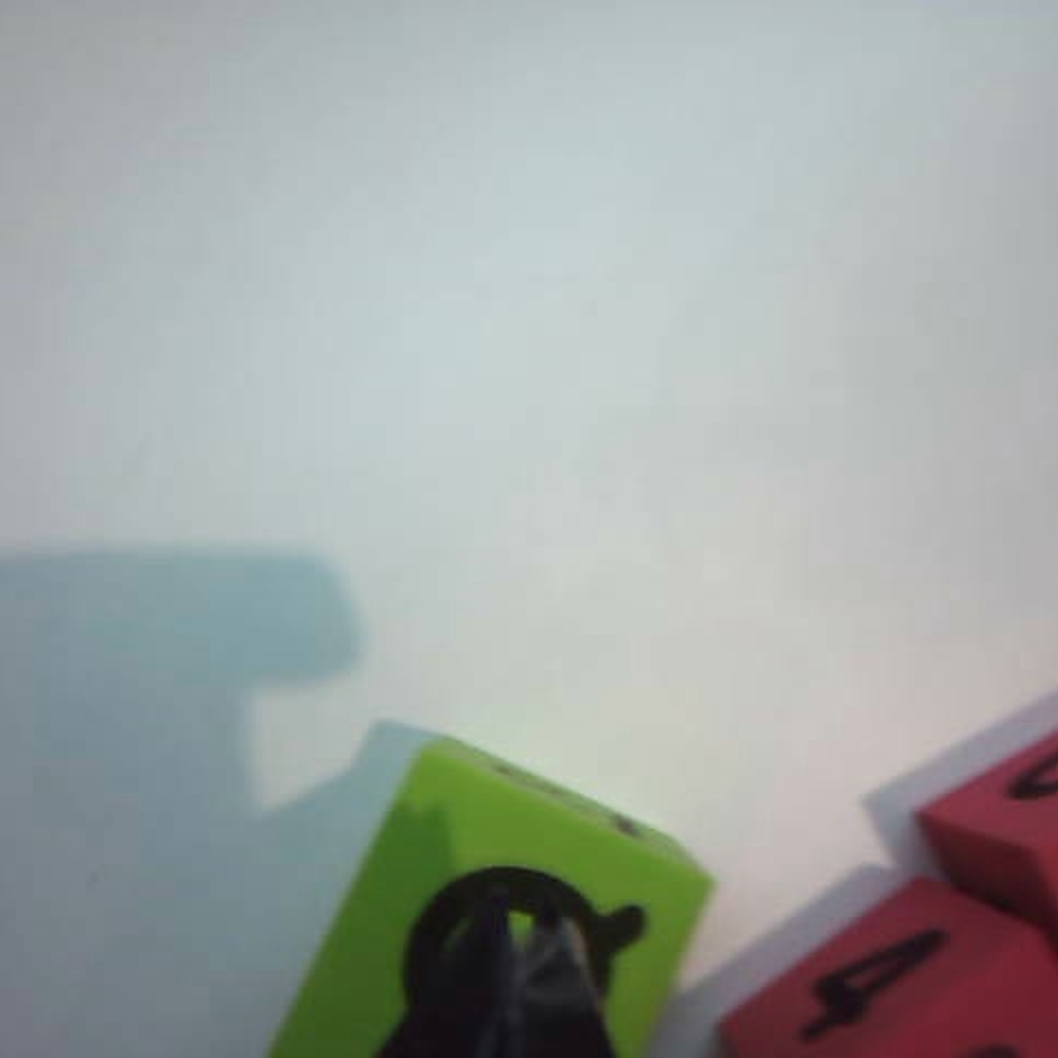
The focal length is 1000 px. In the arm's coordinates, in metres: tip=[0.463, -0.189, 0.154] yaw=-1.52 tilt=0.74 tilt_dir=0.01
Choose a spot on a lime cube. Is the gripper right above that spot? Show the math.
Lime cube: pixel (366, 937)
Where the gripper would land: (538, 871)
Gap right in the picture: about -0.025 m
Gap up in the picture: about -0.010 m
Picture right, in the arm's axes = (cos(yaw), sin(yaw)) = (cos(-1.52), sin(-1.52)) = (0.051, -0.999)
Picture up, in the arm's axes = (-sin(yaw), cos(yaw)) = (0.999, 0.051)
Move = gap right * picture right + gap up * picture up = -0.025 * (0.051, -0.999) + (-0.010) * (0.999, 0.051) = (-0.011, 0.024) m
Goal = tip + move = (0.463, -0.189) + (-0.011, 0.024) = (0.452, -0.165) m
Length of the move = sqrt((-0.011)^2 + 0.024^2) = 0.026 m
Lined up (within 0.02 m)? 0.026 >= 0.02, so no
